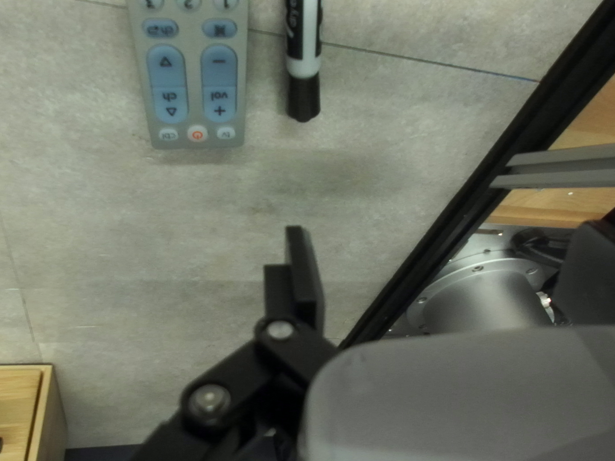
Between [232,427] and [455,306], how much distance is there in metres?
0.333

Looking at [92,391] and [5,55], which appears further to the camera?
[92,391]

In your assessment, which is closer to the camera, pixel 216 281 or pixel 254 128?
pixel 254 128

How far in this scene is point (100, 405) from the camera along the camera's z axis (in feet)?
1.675

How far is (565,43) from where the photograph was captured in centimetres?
24.9

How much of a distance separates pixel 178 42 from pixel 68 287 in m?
0.230

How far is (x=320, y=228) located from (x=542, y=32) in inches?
6.77

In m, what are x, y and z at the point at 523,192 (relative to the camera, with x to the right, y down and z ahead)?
(0.156, -0.027, 0.347)

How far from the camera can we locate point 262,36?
8.44 inches

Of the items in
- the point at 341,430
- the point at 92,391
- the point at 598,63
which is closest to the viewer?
the point at 341,430

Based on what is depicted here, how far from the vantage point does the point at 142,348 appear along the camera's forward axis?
1.390 ft

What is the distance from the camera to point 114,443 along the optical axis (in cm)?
61.4

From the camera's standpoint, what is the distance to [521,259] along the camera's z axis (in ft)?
1.364

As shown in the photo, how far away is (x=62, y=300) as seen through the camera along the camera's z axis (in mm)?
346

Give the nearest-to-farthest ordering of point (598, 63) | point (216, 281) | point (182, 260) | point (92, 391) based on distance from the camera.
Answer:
point (598, 63)
point (182, 260)
point (216, 281)
point (92, 391)

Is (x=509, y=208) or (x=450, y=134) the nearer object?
(x=450, y=134)

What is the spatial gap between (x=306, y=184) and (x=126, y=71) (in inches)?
4.97

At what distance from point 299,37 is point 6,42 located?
5.07 inches

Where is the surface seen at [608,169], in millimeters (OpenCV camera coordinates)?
(146, -30, 236)

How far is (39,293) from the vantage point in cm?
33.4

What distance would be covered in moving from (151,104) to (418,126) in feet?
0.498

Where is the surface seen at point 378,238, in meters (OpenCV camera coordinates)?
(0.053, 0.006, 0.354)

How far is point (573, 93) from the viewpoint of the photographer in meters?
0.246
